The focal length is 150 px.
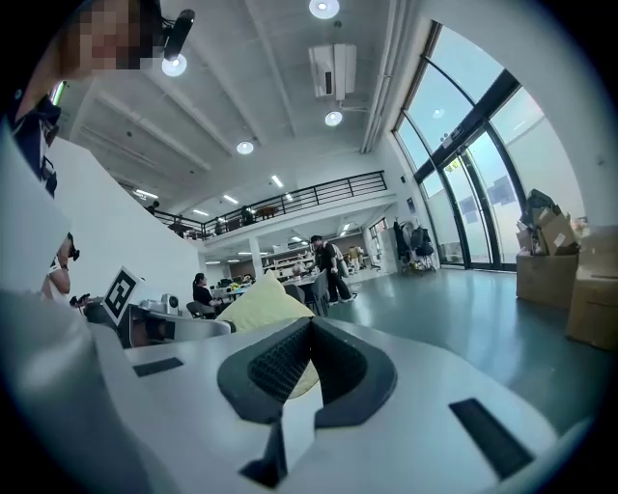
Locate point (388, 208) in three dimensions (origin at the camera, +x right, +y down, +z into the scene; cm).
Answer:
(298.6, -142.7, 510.9)

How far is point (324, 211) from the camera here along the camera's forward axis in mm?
4658

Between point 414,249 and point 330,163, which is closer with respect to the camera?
point 414,249

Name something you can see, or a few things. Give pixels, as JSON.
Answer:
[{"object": "bread", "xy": [259, 301]}]

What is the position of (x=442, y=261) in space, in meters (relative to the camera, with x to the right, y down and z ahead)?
(3.530, 0.421, 3.107)

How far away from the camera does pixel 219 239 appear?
5162 millimetres

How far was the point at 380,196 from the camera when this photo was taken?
446.2 centimetres

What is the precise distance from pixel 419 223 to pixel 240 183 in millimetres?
6459

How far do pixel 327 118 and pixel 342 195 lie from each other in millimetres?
2526

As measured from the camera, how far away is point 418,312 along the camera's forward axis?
1.749m

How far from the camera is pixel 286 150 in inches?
203.68

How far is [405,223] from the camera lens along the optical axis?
359.1 cm

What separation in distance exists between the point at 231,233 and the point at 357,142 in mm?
5983

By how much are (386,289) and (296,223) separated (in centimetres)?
329.3

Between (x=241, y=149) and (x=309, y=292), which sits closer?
(x=309, y=292)

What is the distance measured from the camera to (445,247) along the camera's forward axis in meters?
2.963

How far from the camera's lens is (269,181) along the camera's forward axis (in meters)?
6.678
